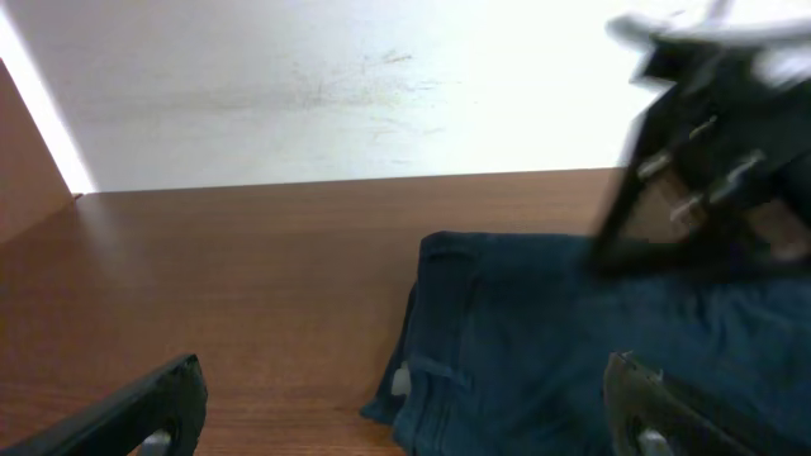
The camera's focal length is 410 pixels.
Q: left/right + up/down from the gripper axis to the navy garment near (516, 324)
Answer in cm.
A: 9.2 cm right, 15.2 cm down
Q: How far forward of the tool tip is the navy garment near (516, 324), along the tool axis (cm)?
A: 20.4 cm
